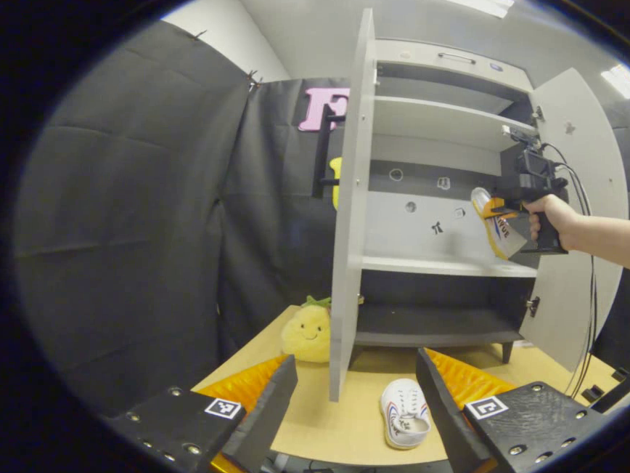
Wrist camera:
1. What is the depth value of the point at (x=519, y=283), in cm?
Estimated at 44.5 centimetres.
2. Between the point at (x=468, y=243) and the point at (x=386, y=392), how far is it, in cm?
roughly 57.4 centimetres
3. What's the length of the vector from the point at (x=207, y=96) to the point at (x=433, y=258), in cm?
Straight line: 127.2 centimetres.
